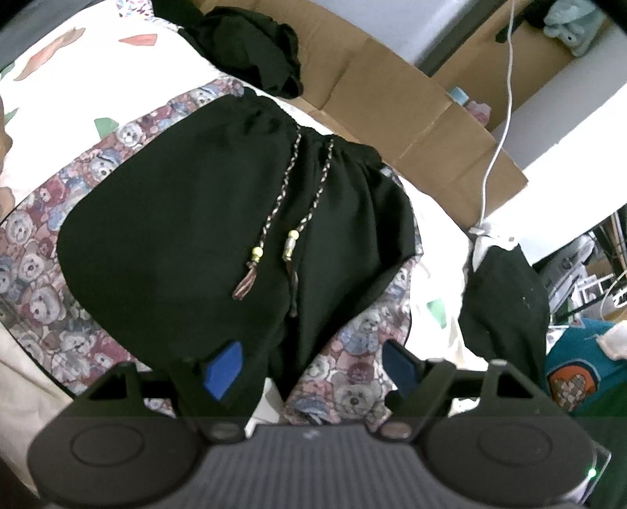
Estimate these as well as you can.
[INFO] point [75, 200] distance from lens (centimeters): 23.1
[INFO] point [261, 62] distance from lens (centimeters): 44.1
[INFO] point [153, 258] distance from lens (centimeters): 25.3
[INFO] point [275, 396] distance from lens (centimeters): 25.3
